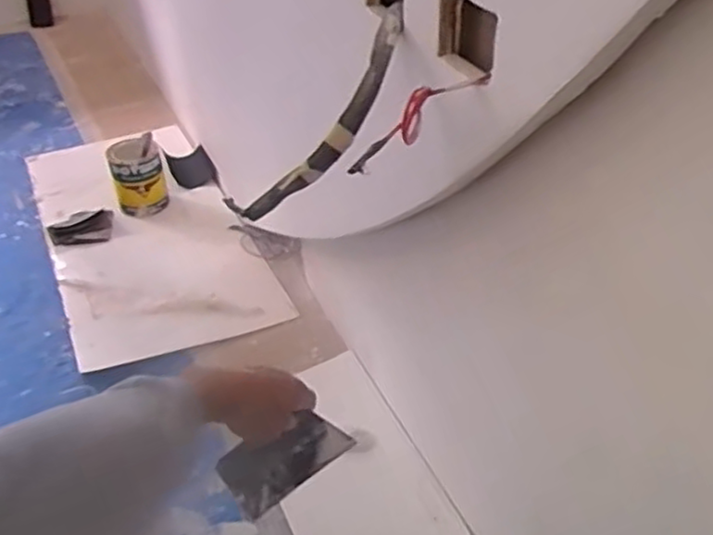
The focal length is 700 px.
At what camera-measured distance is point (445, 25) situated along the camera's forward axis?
1.842 feet

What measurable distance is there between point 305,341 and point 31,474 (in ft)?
2.50

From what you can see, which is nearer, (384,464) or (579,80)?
(579,80)

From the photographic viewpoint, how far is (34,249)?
1.46m

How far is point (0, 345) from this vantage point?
120.1cm

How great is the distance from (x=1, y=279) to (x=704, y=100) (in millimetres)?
1362

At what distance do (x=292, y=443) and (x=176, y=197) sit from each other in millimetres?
969

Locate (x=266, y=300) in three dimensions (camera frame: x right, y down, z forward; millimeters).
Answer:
(-175, 64, 1350)

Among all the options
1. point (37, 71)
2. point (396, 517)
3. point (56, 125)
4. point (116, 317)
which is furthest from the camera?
point (37, 71)

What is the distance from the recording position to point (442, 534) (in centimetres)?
91.8

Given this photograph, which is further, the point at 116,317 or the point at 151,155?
the point at 151,155

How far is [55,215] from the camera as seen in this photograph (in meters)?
1.55

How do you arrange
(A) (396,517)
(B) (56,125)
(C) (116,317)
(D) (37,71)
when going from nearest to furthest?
1. (A) (396,517)
2. (C) (116,317)
3. (B) (56,125)
4. (D) (37,71)

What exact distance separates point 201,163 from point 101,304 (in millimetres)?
543

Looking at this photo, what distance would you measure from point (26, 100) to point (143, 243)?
0.94 m

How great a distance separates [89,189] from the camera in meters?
1.58

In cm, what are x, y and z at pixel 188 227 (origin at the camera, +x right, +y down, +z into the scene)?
(-36.4, -8.7, 150.8)

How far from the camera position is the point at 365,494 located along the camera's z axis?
3.179 feet

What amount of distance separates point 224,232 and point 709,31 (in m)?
1.19

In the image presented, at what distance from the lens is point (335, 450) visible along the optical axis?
2.564 ft

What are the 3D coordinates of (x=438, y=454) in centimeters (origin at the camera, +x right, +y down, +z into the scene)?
(12.0, 27.3, 101.7)

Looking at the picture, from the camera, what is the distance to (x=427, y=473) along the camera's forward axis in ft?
3.25

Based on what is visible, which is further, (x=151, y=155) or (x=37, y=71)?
(x=37, y=71)
